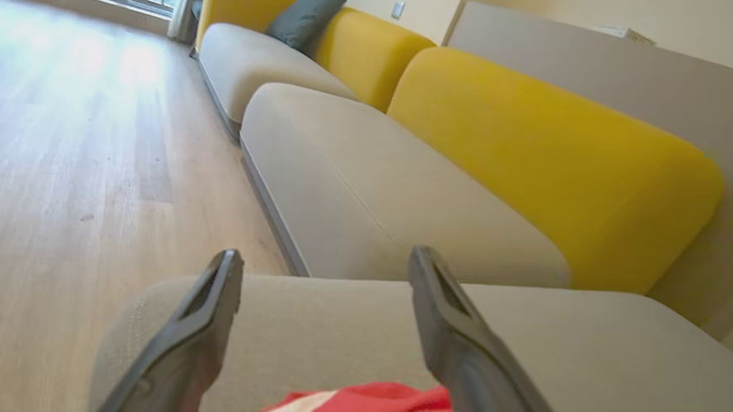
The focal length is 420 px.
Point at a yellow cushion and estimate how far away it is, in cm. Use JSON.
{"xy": [608, 182], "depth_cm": 100.4}
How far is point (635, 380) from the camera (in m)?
0.55
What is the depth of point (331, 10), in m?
2.45
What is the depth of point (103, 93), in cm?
189.6
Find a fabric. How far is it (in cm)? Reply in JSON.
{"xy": [374, 197], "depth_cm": 89.0}
